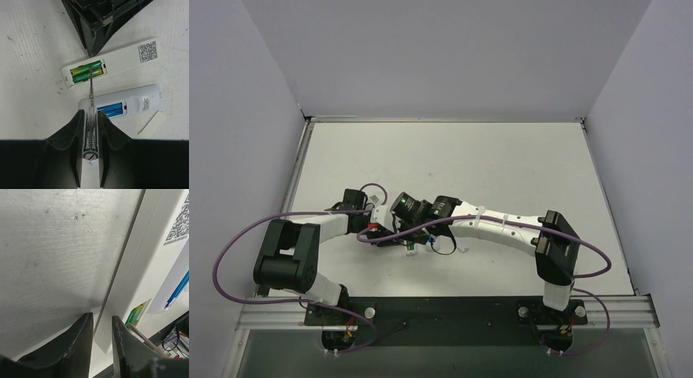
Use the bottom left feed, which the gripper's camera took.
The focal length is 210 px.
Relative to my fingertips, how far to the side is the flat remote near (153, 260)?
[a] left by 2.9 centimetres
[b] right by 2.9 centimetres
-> b
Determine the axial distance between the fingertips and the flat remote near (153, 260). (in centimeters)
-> 0.6 centimetres
